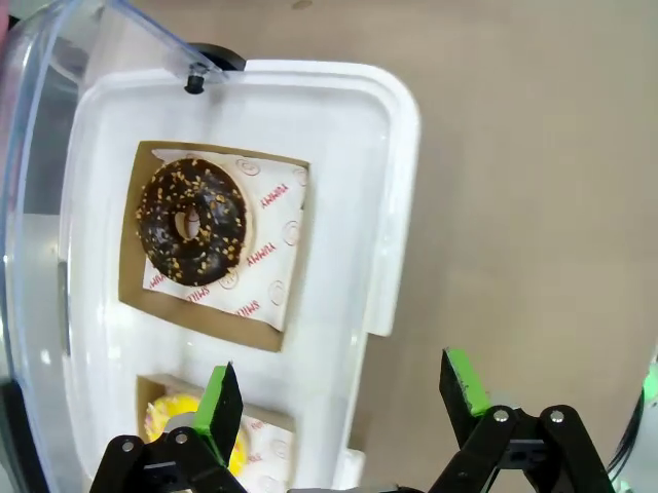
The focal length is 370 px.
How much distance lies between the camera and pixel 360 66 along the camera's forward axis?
0.756 ft

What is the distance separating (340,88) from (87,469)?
47.8 centimetres

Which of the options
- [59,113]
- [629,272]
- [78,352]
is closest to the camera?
[629,272]

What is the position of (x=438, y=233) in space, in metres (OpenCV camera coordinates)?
(0.078, -0.012, 0.257)

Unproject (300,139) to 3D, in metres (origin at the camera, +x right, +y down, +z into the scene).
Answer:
(-0.020, -0.082, 0.263)

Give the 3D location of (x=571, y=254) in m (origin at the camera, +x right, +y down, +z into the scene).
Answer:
(0.184, 0.002, 0.240)

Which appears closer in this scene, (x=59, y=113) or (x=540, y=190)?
(x=540, y=190)

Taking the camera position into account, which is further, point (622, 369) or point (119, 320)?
point (119, 320)

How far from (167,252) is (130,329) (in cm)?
10.9

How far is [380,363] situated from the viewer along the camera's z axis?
27.1cm

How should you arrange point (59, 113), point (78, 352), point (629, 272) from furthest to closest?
1. point (78, 352)
2. point (59, 113)
3. point (629, 272)

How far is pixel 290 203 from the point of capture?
265mm

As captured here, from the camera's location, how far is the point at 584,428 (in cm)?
7.8

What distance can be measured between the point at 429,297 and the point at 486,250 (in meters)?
0.054

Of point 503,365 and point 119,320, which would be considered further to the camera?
point 119,320

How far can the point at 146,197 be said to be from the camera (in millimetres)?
250

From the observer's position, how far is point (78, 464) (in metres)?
0.345

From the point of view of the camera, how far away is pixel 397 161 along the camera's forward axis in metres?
0.233

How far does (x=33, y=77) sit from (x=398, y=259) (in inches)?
8.92

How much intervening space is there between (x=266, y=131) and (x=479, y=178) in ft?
0.525

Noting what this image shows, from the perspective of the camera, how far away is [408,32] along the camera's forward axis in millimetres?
249

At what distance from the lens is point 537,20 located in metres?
0.228

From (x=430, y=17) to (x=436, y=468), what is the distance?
1.213 ft
